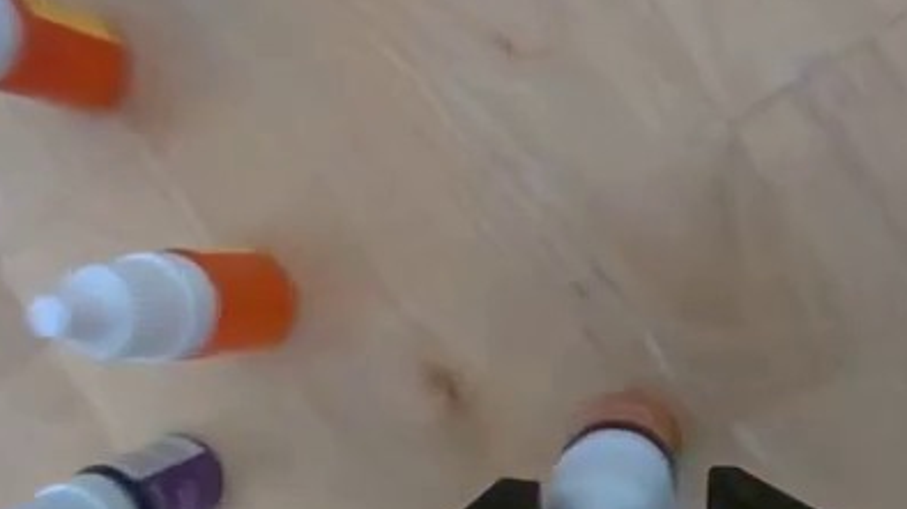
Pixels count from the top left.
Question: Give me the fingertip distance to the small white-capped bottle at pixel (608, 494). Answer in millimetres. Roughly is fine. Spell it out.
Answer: nine millimetres

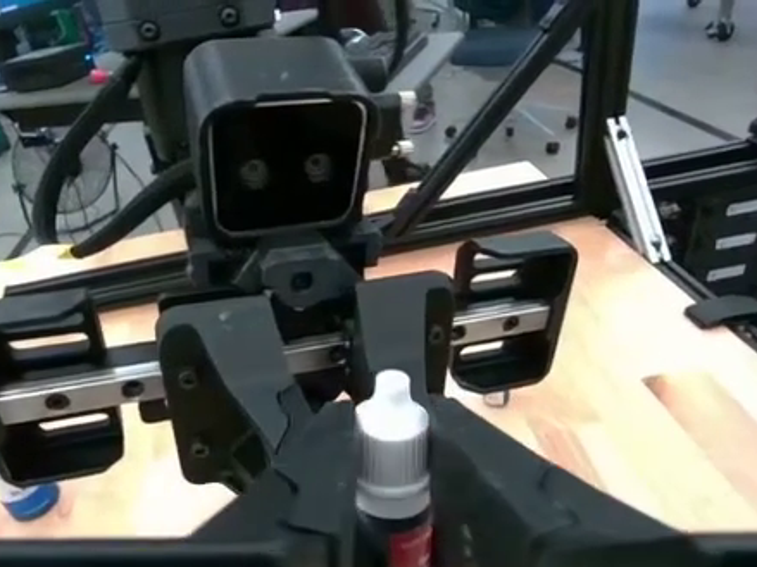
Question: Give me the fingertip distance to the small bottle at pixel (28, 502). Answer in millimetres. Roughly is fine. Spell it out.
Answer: three hundred fifty millimetres

